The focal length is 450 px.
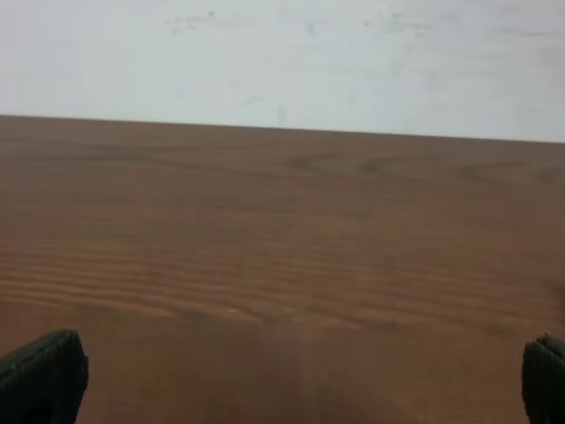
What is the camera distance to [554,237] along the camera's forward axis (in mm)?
408

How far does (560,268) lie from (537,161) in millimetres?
217

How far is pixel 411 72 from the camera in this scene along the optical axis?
559 mm

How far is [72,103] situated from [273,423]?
1.770 ft

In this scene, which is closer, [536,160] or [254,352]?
[254,352]

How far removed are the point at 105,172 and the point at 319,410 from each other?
1.208ft

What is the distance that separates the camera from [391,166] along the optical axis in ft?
1.725

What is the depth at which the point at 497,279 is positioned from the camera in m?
0.361

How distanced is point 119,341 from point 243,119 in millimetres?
377

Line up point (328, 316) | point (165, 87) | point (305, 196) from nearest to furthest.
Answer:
point (328, 316)
point (305, 196)
point (165, 87)

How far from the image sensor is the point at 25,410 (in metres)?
0.081

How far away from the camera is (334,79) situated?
1.883 ft

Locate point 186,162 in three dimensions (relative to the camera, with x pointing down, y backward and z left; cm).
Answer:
(-5.8, -53.5, 11.2)

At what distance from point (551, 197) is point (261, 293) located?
13.39 inches

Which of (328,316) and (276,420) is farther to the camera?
(328,316)

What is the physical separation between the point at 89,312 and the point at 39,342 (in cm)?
27.2

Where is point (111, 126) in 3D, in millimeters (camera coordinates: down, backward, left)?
(-117, -625, 233)

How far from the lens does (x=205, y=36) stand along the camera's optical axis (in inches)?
22.15

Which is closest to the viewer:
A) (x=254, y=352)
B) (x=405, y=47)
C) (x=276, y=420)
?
(x=276, y=420)

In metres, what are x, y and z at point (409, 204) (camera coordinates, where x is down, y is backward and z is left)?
(-0.008, -0.458, -0.131)

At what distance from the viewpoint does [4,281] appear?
36.4cm

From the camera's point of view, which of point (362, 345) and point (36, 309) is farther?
point (36, 309)

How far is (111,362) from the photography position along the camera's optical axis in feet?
0.980
